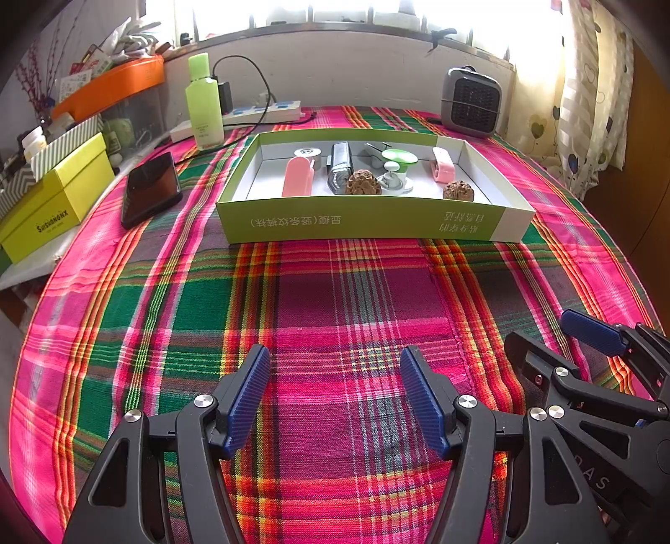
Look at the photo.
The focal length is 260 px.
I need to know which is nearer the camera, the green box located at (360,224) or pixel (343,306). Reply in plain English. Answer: It's pixel (343,306).
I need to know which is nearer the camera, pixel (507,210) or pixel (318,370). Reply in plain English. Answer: It's pixel (318,370).
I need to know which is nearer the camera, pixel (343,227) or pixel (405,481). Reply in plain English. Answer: It's pixel (405,481).
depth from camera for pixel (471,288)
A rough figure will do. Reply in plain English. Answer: Roughly 15cm from the viewpoint.
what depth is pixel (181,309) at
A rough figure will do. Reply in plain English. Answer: Pixel (181,309) sits about 14cm away.
